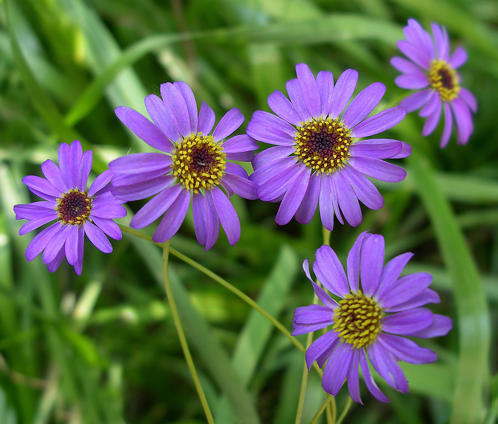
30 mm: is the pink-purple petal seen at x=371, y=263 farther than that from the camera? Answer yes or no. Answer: yes
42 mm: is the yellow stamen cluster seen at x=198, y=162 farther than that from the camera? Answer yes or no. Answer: yes
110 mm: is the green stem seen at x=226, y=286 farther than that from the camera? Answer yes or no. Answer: no
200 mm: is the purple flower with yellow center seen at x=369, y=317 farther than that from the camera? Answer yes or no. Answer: no
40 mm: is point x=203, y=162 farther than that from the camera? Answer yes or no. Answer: yes
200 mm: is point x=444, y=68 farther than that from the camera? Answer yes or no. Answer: no
